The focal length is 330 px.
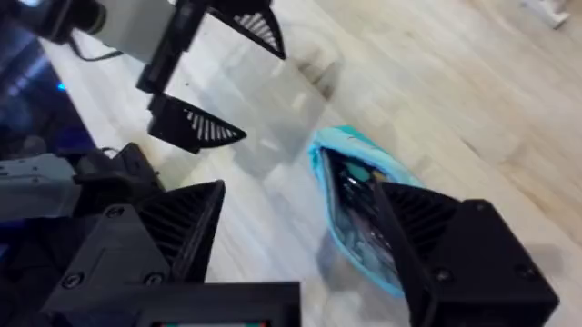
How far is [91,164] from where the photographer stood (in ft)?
1.444

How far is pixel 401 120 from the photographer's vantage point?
443 mm

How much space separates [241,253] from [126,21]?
1.084ft

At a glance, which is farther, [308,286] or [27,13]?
[308,286]

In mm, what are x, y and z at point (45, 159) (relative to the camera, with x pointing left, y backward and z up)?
(301, -400, 0)

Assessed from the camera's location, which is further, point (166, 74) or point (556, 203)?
point (556, 203)

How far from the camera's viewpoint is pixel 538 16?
415 mm

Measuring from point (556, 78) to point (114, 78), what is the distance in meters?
0.691

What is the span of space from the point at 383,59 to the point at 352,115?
9.1 centimetres

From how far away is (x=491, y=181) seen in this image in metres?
0.396

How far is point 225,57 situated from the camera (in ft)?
1.813

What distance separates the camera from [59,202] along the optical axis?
392mm

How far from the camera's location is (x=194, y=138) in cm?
34.0

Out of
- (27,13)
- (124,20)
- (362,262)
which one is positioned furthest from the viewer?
(362,262)

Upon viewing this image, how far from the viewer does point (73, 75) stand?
659mm

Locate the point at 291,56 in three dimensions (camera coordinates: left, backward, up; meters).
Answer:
(0.006, -0.515, 0.159)

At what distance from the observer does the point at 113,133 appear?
0.598 m

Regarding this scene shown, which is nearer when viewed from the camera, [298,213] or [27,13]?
[27,13]

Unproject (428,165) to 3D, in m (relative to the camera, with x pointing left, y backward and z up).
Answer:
(-0.169, -0.421, -0.009)

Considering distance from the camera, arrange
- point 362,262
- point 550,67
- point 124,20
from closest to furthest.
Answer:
point 124,20, point 362,262, point 550,67

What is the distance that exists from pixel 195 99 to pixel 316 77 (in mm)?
207

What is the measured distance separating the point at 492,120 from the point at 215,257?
41.6 cm

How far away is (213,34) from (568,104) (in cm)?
51.6
